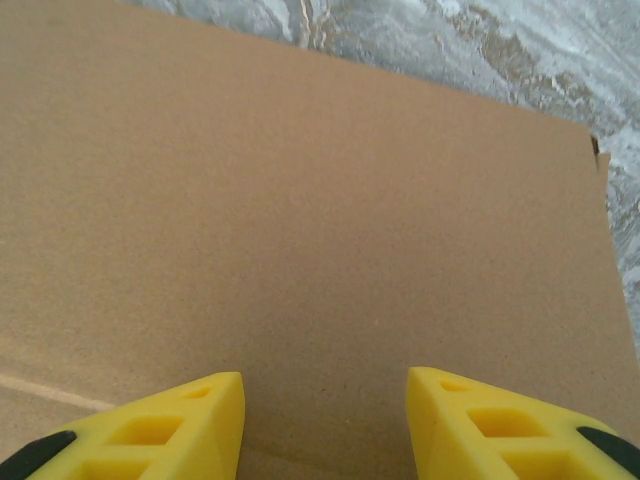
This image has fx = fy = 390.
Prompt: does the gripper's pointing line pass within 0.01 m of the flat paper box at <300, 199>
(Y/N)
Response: N

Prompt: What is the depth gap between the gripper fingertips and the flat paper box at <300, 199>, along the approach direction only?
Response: Looking down the gripper's axis, the fingertips are behind the flat paper box at <300, 199> by 0.062 m.

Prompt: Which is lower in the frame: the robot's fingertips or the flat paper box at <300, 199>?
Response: In the frame, the robot's fingertips appear lower than the flat paper box at <300, 199>.

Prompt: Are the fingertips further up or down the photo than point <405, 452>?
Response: The fingertips are further up in the photo.

